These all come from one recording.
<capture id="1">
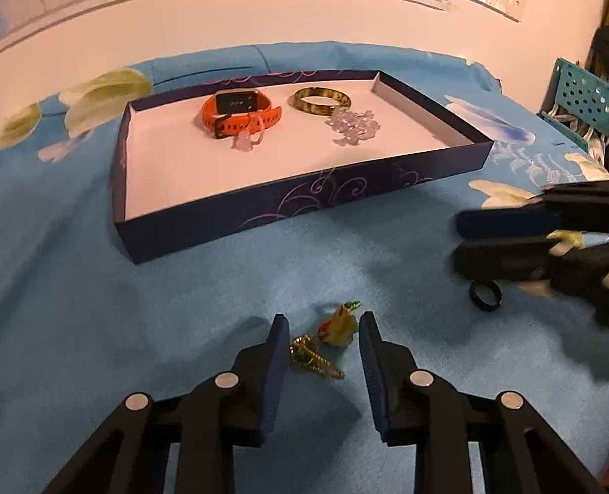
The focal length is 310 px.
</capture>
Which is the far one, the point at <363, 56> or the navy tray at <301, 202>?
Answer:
The point at <363, 56>.
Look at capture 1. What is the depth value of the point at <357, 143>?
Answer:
25.2 centimetres.
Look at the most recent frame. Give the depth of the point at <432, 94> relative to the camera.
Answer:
37.8 centimetres.
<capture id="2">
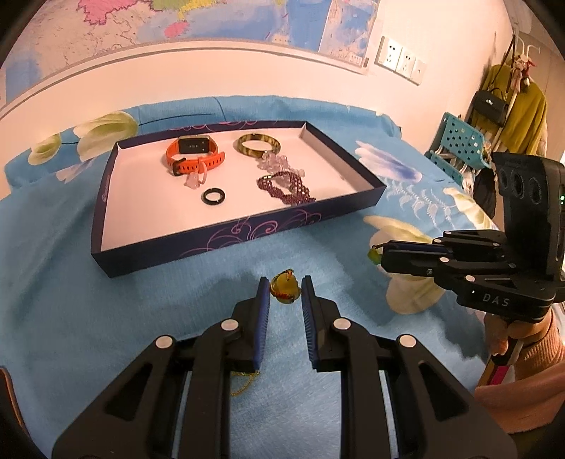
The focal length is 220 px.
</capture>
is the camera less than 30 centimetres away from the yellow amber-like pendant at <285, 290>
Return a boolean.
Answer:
True
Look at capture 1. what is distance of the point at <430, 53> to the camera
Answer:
43.8 centimetres.
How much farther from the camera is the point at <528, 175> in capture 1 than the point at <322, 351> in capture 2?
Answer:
18.7 centimetres.
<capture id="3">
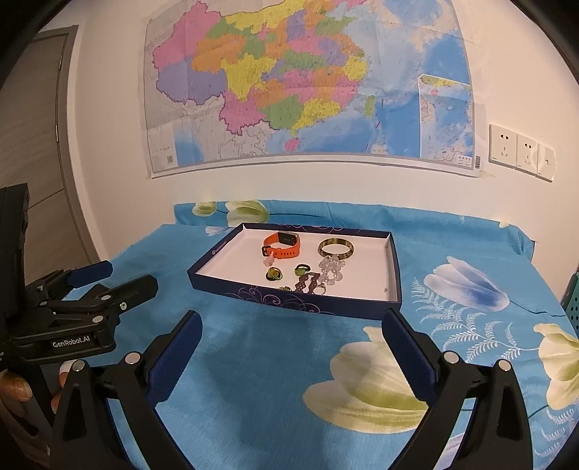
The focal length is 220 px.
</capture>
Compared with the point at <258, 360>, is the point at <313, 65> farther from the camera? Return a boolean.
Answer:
True
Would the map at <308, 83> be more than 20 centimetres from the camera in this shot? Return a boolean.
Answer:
True
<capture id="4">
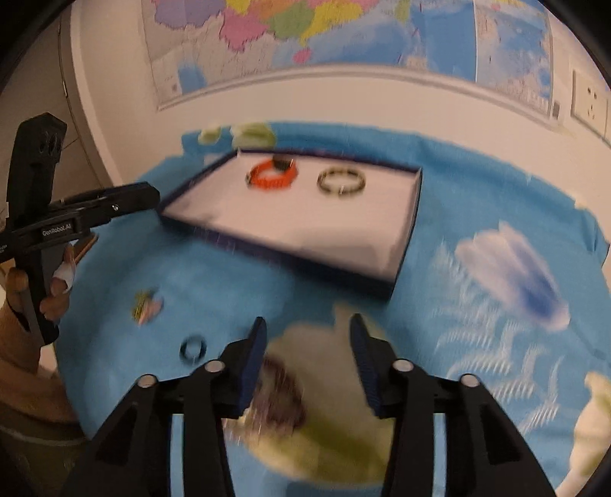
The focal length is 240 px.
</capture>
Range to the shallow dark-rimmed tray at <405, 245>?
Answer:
17.3 centimetres.
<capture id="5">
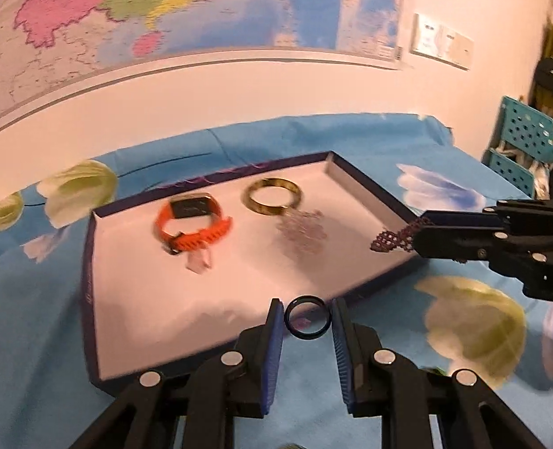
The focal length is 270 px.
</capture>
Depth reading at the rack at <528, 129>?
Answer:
58.2 centimetres.
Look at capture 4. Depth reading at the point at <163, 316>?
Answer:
18.0 centimetres.
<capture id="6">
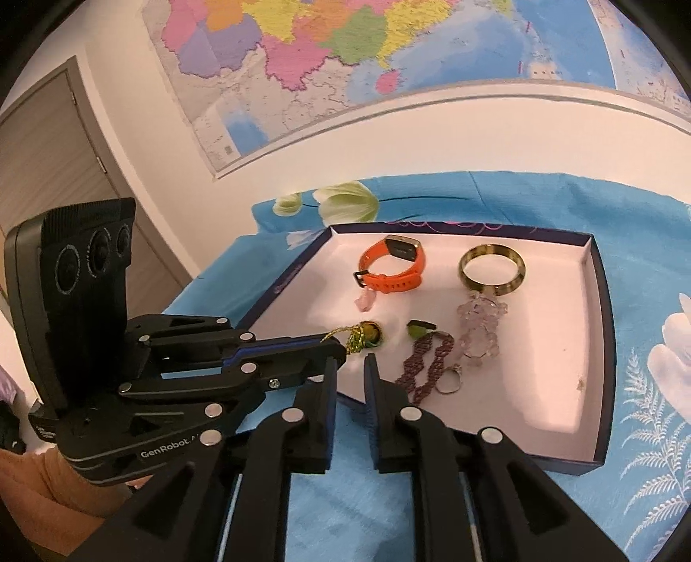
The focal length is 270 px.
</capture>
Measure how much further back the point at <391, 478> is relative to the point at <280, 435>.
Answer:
5.6 centimetres.
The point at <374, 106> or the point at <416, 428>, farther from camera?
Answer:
The point at <374, 106>.
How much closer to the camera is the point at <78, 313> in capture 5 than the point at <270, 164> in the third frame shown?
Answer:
31.2 centimetres.
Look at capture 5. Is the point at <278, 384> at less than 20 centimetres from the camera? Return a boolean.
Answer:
True
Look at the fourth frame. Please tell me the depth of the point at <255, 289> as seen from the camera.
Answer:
19.1 centimetres.
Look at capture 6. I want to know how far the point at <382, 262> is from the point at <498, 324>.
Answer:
14.1 centimetres.
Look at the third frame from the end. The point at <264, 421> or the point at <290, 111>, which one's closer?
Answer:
The point at <264, 421>.
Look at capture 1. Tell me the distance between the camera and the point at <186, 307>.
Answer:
14.0 centimetres.
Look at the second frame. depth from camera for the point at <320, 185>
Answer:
26.0 centimetres.
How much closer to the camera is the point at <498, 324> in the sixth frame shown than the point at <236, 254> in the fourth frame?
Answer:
5.0 centimetres.
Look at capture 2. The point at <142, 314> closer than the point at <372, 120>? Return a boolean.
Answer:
True
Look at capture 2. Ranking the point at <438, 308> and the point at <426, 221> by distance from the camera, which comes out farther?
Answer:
The point at <426, 221>.
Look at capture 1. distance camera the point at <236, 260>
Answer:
16.1 centimetres.
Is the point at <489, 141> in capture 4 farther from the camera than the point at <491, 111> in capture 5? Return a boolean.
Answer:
False
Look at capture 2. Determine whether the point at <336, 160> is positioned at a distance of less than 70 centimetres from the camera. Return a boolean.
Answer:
True
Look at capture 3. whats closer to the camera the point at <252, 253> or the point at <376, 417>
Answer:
The point at <376, 417>.
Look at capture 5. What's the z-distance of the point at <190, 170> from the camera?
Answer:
35.2 centimetres.
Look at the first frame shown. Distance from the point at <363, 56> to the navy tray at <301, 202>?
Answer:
35.1 centimetres.
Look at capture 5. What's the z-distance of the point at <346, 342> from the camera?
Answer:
8.5 centimetres.
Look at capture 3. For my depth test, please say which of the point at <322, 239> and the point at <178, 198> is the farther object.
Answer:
The point at <178, 198>.
